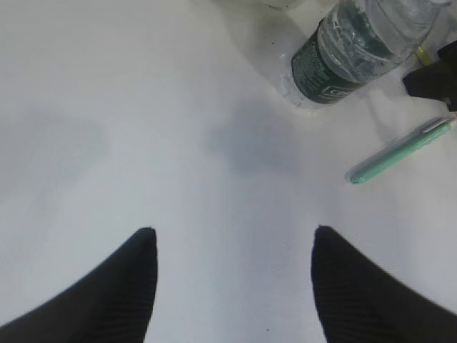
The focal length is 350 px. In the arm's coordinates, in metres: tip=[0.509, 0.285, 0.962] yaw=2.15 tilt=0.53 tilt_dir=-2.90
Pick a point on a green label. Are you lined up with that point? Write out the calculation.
Green label: pixel (318, 82)
Spot straight below the gripper: (189, 223)
Gap right in the image ≈ 0.092 m
Gap up in the image ≈ 0.113 m
Image right, in the arm's axes = (cos(yaw), sin(yaw)) = (cos(2.15), sin(2.15)) = (-0.547, 0.837)
Image up, in the arm's axes = (-sin(yaw), cos(yaw)) = (-0.837, -0.547)
Move = gap right * image right + gap up * image up = 0.092 * (-0.547, 0.837) + 0.113 * (-0.837, -0.547) = (-0.145, 0.015) m
New position = tip + move = (0.509, 0.285) + (-0.145, 0.015) = (0.364, 0.300) m
Distance to move = sqrt((-0.145)^2 + 0.015^2) = 0.146 m
Lined up (within 0.02 m)? 0.146 >= 0.02, so no
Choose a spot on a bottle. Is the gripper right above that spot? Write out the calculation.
Bottle: pixel (365, 37)
Spot straight below the gripper: (189, 223)
Gap right in the image ≈ 0.097 m
Gap up in the image ≈ 0.122 m
Image right, in the arm's axes = (cos(yaw), sin(yaw)) = (cos(2.15), sin(2.15)) = (-0.547, 0.837)
Image up, in the arm's axes = (-sin(yaw), cos(yaw)) = (-0.837, -0.547)
Move = gap right * image right + gap up * image up = 0.097 * (-0.547, 0.837) + 0.122 * (-0.837, -0.547) = (-0.155, 0.014) m
New position = tip + move = (0.509, 0.285) + (-0.155, 0.014) = (0.354, 0.299) m
Distance to move = sqrt((-0.155)^2 + 0.014^2) = 0.156 m
Lined up (within 0.02 m)? 0.156 >= 0.02, so no
